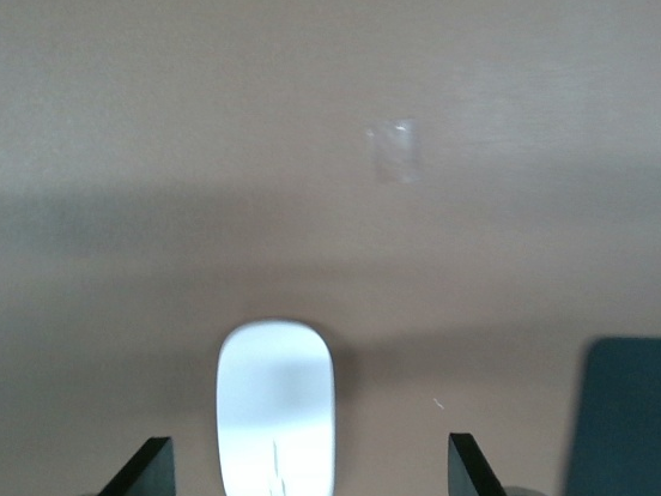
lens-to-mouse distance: 9.5 inches
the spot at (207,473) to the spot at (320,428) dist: 2.8 inches
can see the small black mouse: No
